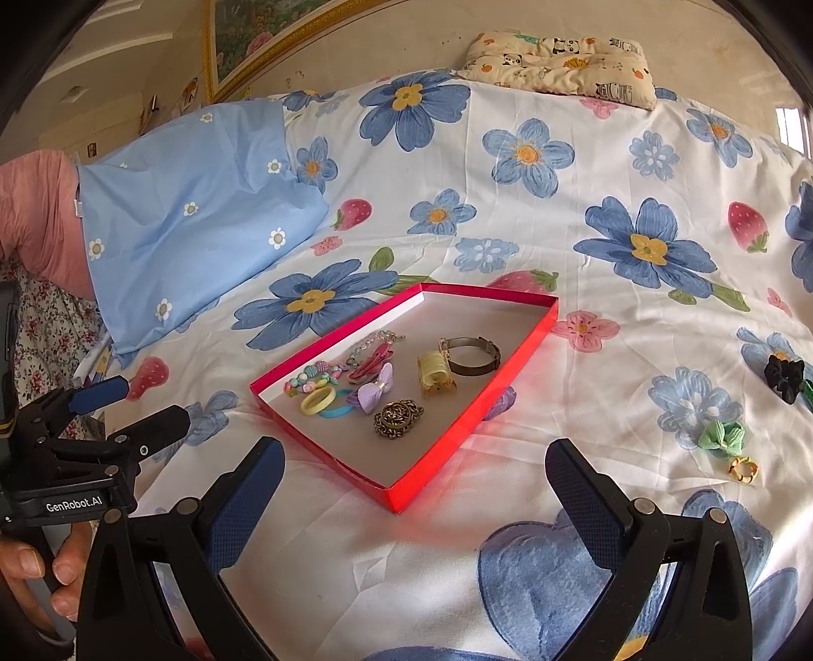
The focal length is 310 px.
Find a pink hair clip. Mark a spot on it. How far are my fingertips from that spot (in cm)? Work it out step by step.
Where the fingertips would meet: pixel (415, 434), depth ~ 12.9 cm
Pink hair clip: pixel (360, 372), depth ~ 31.1 cm
Forward = object depth - fingertip depth = 31.1 - 12.9 = 18.2 cm
Right of the fingertips ~ -5.4 cm
Down from the fingertips ~ -1.1 cm
Distance = sqrt(forward**2 + right**2 + down**2) = sqrt(18.2**2 + (-5.4)**2 + (-1.1)**2) = 19.0 cm
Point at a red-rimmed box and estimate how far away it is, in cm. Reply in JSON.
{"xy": [391, 471], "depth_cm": 20.5}
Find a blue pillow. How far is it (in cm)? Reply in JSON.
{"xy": [201, 203], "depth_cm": 63.9}
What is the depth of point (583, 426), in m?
0.21
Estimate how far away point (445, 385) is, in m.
0.27
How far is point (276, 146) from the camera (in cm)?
73.1
